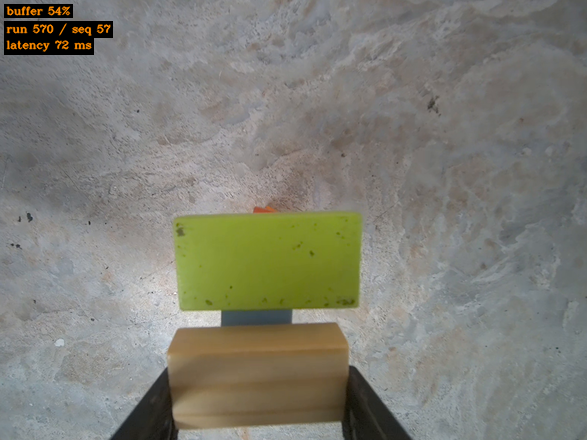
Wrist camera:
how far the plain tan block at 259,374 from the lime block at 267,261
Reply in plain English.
Roughly 3.4 cm in a straight line.

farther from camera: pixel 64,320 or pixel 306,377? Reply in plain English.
Pixel 64,320 lies farther out.

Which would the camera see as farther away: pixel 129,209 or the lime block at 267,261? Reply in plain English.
My answer is pixel 129,209.

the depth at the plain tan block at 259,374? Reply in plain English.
7.8 cm from the camera.

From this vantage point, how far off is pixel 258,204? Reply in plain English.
About 19.7 cm.

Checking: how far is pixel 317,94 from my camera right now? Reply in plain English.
Roughly 19.5 cm from the viewpoint.

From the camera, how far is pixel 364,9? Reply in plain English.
That's 19.4 cm.

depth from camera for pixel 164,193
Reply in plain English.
It's roughly 18.9 cm from the lens.

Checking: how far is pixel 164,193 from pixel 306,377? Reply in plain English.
Looks like 16.5 cm.

